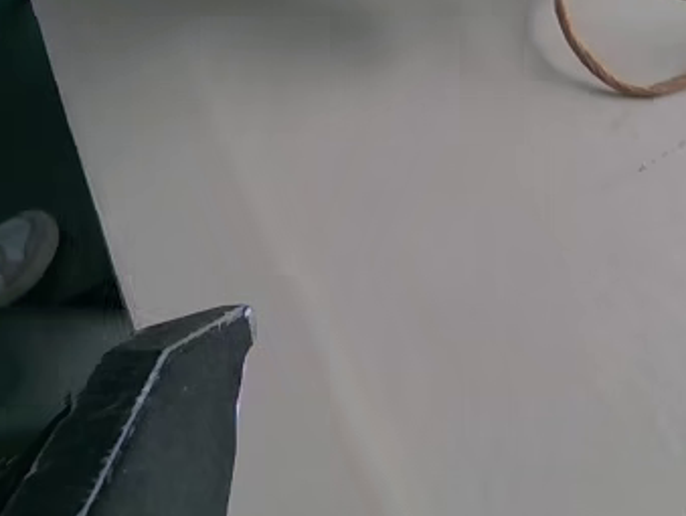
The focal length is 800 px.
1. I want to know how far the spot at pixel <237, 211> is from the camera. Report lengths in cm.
Approx. 24.3 cm
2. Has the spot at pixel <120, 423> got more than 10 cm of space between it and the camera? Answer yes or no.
No
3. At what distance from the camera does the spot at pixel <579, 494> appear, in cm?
Approx. 18.0 cm
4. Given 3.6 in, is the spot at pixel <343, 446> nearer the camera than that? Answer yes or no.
No
